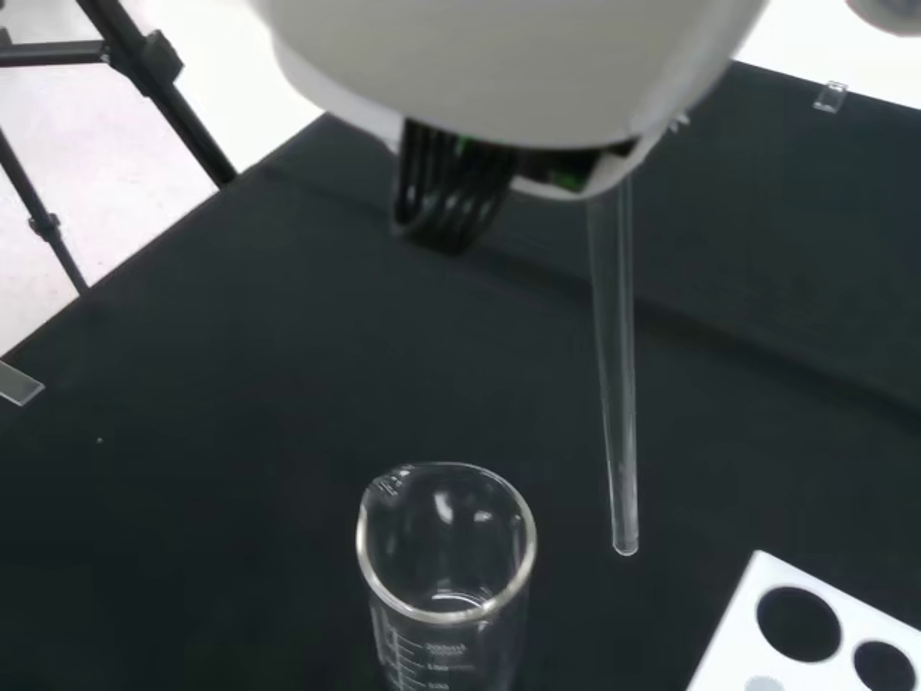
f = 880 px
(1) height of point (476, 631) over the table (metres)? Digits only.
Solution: 0.082
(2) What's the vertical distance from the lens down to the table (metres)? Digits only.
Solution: 0.386
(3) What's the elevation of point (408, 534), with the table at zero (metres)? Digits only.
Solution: 0.068
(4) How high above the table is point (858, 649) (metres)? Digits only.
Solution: 0.081
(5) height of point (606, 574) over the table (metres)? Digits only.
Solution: 0.000
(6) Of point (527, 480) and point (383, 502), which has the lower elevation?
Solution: point (527, 480)
